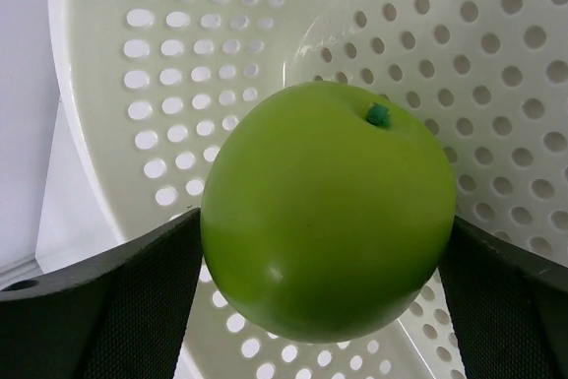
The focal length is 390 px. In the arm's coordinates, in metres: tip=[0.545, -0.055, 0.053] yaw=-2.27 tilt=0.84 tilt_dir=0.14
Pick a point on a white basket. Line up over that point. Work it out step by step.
White basket: at (149, 63)
Where the gripper would land: (316, 227)
Error right in the picture ≈ -0.056 m
Error up in the picture ≈ 0.060 m
Picture right, in the arm's axes = (cos(yaw), sin(yaw)) = (cos(-2.27), sin(-2.27)) = (-0.644, -0.765)
Picture up, in the arm's axes = (-sin(yaw), cos(yaw)) = (0.765, -0.644)
Move = error right * picture right + error up * picture up = -0.056 * (-0.644, -0.765) + 0.060 * (0.765, -0.644) = (0.082, 0.004) m
Target = tip + move = (0.545, -0.055) + (0.082, 0.004) = (0.627, -0.051) m
Distance to move = sqrt(0.082^2 + 0.004^2) = 0.082 m
Lined up before the move (within 0.02 m)? 0.082 >= 0.02, so no
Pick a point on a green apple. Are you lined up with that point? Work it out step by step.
Green apple: at (325, 192)
Where the gripper would land: (316, 227)
Error right in the picture ≈ 0.027 m
Error up in the picture ≈ 0.030 m
Picture right, in the arm's axes = (cos(yaw), sin(yaw)) = (cos(-2.27), sin(-2.27)) = (-0.644, -0.765)
Picture up, in the arm's axes = (-sin(yaw), cos(yaw)) = (0.765, -0.644)
Move = error right * picture right + error up * picture up = 0.027 * (-0.644, -0.765) + 0.030 * (0.765, -0.644) = (0.006, -0.040) m
Target = tip + move = (0.545, -0.055) + (0.006, -0.040) = (0.551, -0.095) m
Distance to move = sqrt(0.006^2 + (-0.040)^2) = 0.040 m
Lined up (within 0.02 m)? 0.040 >= 0.02, so no
